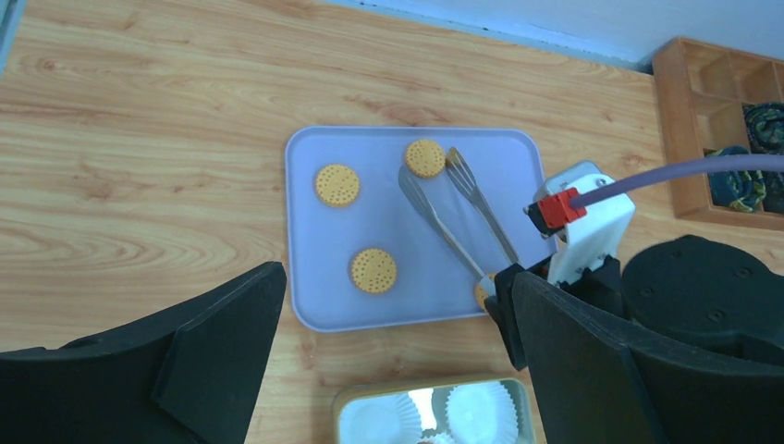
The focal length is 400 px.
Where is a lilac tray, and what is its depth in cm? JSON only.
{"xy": [379, 222], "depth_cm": 43.9}
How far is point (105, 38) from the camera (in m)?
0.422
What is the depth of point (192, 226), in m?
0.396
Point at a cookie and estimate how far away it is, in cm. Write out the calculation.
Location: (373, 268)
Endpoints: (350, 271), (396, 271)
Apparent size = 396 − 350 = 46 px
Actual size ≈ 4.7 cm
Distance = focal length × actual size / apparent size = 400 × 4.7 / 46 = 40.9 cm
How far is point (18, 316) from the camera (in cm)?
34.4
